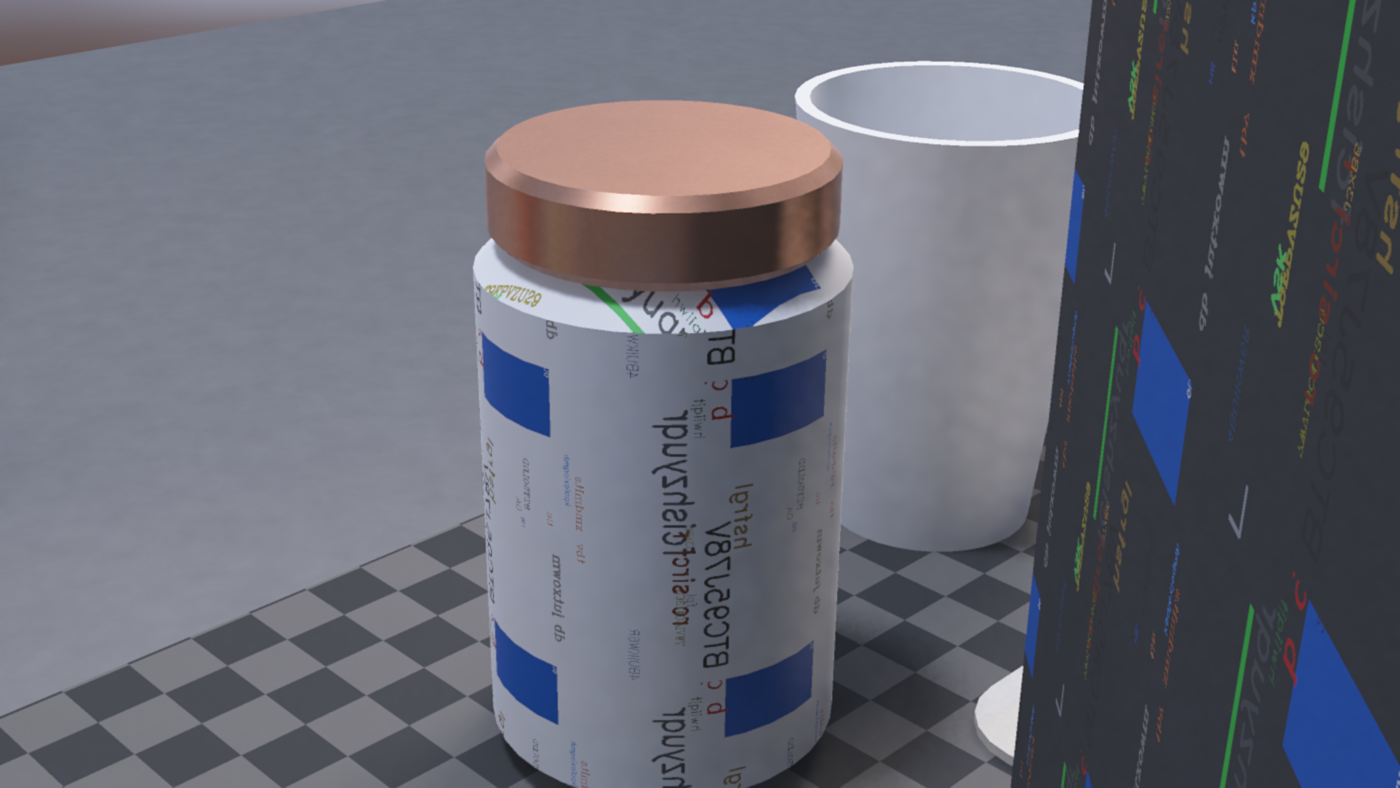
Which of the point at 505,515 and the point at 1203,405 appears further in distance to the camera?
the point at 505,515

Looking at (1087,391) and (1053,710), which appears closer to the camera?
(1087,391)

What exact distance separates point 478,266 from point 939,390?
0.121m

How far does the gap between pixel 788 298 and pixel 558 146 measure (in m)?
0.045

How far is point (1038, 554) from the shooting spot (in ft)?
0.912

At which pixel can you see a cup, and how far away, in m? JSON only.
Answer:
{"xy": [948, 289], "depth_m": 0.353}

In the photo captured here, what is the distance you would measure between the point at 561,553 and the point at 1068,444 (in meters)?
0.082

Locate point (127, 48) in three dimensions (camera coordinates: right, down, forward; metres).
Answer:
(-1.567, -0.946, 4.772)

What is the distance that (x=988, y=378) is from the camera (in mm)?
364

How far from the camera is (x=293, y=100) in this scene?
4301 mm

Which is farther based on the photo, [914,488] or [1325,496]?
[914,488]

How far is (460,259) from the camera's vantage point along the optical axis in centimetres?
328.5

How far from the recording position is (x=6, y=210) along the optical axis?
3.516 m

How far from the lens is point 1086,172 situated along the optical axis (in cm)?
24.6

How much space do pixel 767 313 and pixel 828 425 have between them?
0.028 metres

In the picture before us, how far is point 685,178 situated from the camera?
10.38 inches

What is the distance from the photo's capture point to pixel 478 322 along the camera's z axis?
0.283 metres

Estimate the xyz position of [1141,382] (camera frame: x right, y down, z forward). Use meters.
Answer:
(0.053, -0.001, 0.208)
